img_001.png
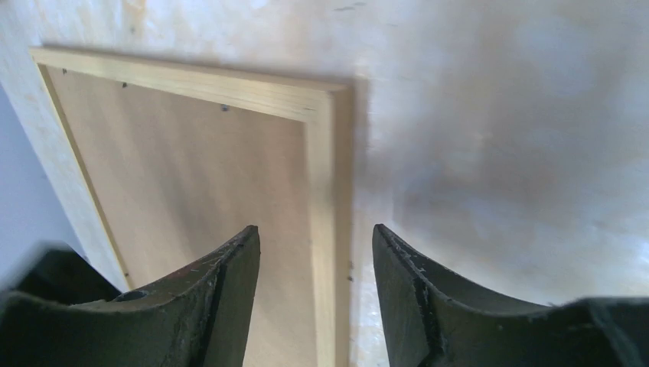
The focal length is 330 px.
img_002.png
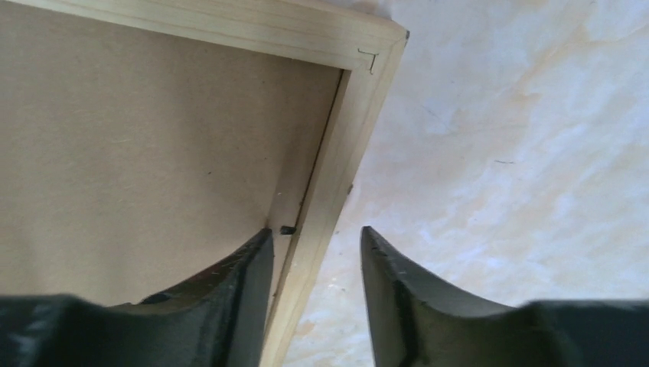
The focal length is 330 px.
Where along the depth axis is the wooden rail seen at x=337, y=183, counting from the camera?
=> around 14.3 centimeters
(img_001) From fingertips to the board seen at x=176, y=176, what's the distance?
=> around 18.1 centimeters
